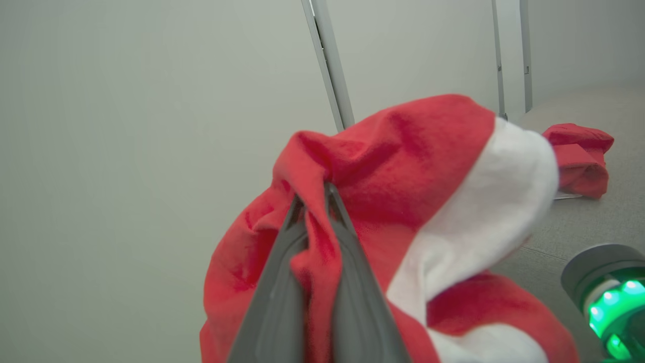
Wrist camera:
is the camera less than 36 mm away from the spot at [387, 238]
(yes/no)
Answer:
no
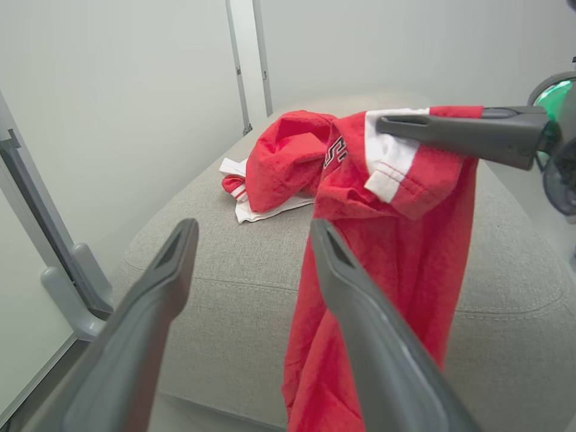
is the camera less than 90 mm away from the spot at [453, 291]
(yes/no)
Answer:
no
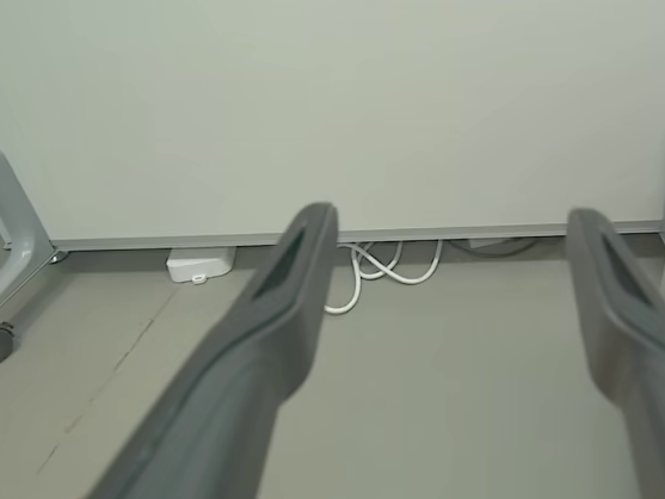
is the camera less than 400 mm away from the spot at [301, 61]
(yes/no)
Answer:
no
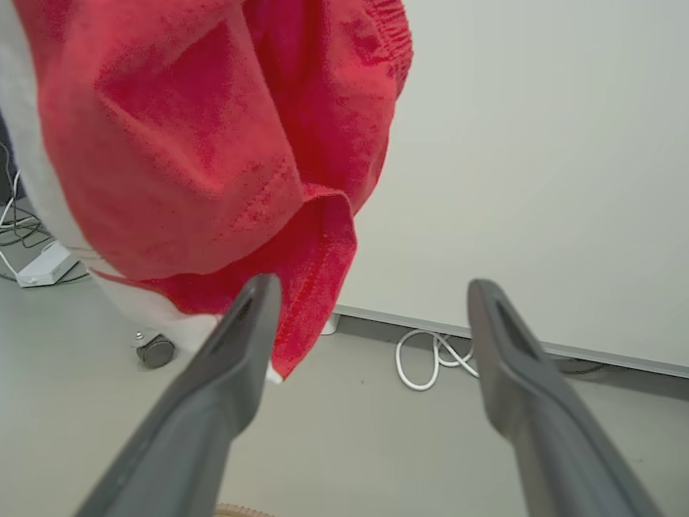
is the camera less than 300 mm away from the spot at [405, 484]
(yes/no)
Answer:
no
